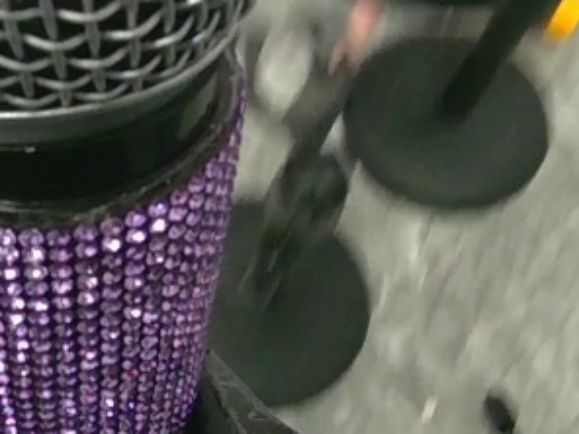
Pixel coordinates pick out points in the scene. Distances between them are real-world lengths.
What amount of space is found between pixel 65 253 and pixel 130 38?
0.85 inches

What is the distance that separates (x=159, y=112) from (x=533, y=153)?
17.40 inches

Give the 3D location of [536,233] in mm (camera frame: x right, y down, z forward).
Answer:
(127, 10, 483)

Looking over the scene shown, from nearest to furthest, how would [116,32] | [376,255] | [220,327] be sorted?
[116,32] → [220,327] → [376,255]

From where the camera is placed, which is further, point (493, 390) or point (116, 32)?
point (493, 390)

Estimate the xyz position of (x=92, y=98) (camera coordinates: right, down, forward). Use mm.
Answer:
(-15, -9, 62)

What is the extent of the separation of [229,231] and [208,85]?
1.211ft

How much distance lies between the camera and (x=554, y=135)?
504 mm

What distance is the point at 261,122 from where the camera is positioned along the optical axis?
0.482 meters

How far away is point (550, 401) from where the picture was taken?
45.3 cm

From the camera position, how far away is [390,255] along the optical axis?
46.8 centimetres

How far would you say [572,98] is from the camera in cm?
51.3

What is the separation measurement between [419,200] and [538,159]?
0.069 meters

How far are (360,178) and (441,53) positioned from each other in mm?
82

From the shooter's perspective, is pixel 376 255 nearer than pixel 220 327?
No

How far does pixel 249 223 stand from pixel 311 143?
177 millimetres

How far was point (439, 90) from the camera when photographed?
484 millimetres

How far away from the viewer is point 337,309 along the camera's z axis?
1.443 feet

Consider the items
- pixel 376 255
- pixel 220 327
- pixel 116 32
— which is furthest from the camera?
pixel 376 255

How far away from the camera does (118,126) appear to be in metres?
0.067

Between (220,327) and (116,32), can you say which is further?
(220,327)

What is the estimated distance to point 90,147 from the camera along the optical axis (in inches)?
2.65

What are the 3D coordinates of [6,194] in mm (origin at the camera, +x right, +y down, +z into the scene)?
(-24, -2, 69)
